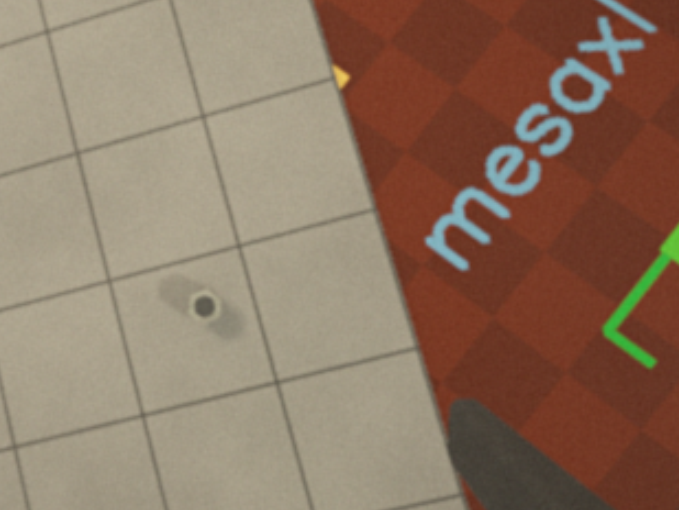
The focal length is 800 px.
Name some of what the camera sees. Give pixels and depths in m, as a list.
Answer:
- nut (196, 315): 0.243 m

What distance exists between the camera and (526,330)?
0.26 metres

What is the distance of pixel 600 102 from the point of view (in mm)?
258

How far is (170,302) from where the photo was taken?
247mm

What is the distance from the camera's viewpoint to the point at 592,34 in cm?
25.8

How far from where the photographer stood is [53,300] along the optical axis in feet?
0.80

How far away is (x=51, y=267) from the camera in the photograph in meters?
0.24
